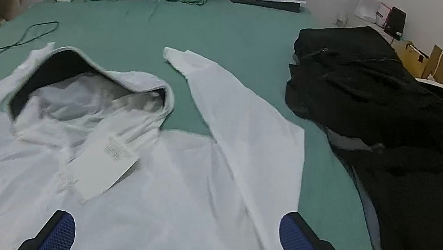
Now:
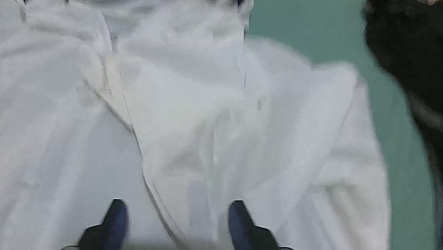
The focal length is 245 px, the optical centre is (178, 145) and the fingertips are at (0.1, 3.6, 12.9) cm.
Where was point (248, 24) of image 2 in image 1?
[162, 124]
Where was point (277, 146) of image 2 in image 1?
[177, 209]
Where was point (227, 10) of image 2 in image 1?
[150, 115]
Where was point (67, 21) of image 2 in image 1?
[43, 136]
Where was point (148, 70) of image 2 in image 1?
[97, 165]
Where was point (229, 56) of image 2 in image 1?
[148, 150]
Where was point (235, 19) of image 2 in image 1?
[154, 122]
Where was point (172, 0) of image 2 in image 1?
[112, 111]
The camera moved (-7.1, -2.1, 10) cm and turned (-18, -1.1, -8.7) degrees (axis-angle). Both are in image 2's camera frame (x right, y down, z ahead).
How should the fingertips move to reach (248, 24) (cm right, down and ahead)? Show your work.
Match in image 1: (162, 124)
Lens distortion: too large to triangulate
Depth by eye ≈ 22.4 cm
Right of the camera ≈ 7.2 cm
Down from the camera ≈ -12.4 cm
Offset = (right, down, depth) − fingertips = (7.2, -12.4, 22.4) − (0.1, 3.6, 12.9) = (7.1, -16.0, 9.5) cm
If I closed now, would that point be between the fingertips? no
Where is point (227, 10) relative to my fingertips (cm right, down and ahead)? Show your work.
Match in image 1: (150, 115)
Lens distortion: too large to triangulate
Depth by eye ≈ 21.3 cm
Right of the camera ≈ 4.9 cm
Down from the camera ≈ -13.3 cm
Offset = (right, down, depth) − fingertips = (4.9, -13.3, 21.3) − (0.1, 3.6, 12.9) = (4.8, -16.9, 8.4) cm
If I closed now, would that point be between the fingertips? no
